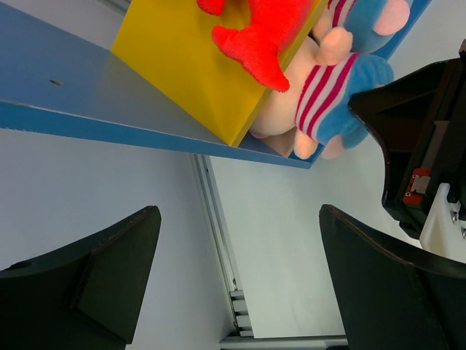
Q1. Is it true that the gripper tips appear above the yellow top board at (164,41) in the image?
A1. no

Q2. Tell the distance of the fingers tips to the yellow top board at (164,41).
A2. 215 millimeters

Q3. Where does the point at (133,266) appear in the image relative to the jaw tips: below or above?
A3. below

